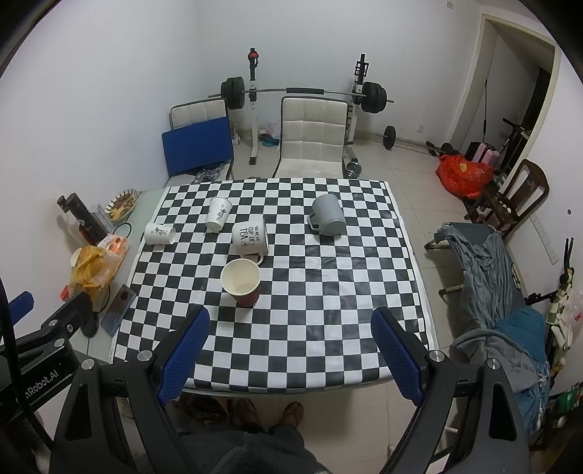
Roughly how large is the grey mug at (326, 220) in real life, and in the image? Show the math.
Physical size: about 12.5 cm
Edges: (321, 195), (330, 236)
Apparent size = sqrt((330 - 321)^2 + (236 - 195)^2) = 42 px
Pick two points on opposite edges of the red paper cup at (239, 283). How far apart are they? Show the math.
Physical size: about 8.6 cm
Edges: (221, 283), (260, 283)
Apparent size = 260 - 221 = 39 px
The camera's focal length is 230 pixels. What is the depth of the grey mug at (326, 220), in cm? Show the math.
Distance from the camera = focal length * physical size / apparent size = 230 * 12.5 / 42 = 68.5 cm
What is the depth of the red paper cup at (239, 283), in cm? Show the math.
Distance from the camera = focal length * physical size / apparent size = 230 * 8.6 / 39 = 50.7 cm
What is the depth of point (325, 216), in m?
0.632
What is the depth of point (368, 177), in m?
2.016
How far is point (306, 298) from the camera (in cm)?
56.8
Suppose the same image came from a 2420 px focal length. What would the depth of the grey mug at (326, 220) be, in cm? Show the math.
Distance from the camera = focal length * physical size / apparent size = 2420 * 12.5 / 42 = 720.2 cm
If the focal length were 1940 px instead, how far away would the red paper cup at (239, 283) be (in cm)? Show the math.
Distance from the camera = focal length * physical size / apparent size = 1940 * 8.6 / 39 = 427.8 cm
